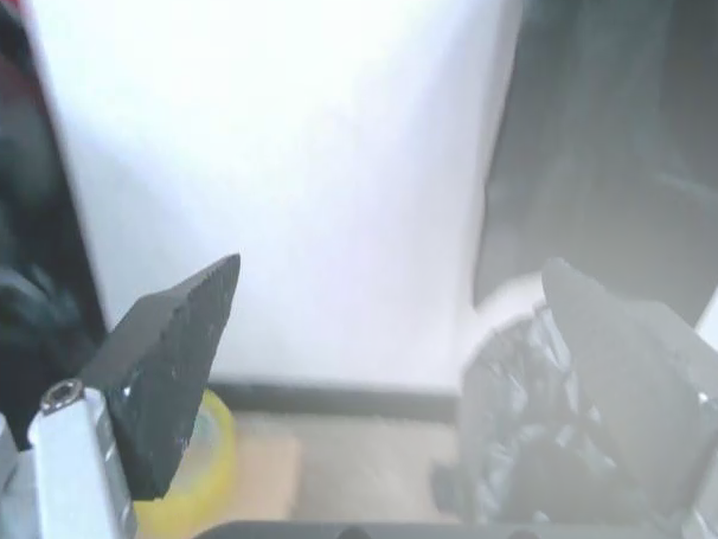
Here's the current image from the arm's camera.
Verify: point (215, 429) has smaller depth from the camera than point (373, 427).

Yes.

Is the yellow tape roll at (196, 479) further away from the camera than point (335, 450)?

No.

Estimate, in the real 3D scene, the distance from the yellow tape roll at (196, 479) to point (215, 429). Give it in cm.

Somewhere around 5.1 cm.

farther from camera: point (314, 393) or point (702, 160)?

Point (314, 393) is more distant.

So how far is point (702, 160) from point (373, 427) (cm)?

It comes to 46.9 cm.

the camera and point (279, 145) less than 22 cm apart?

No.

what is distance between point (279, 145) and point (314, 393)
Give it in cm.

Looks like 28.9 cm.

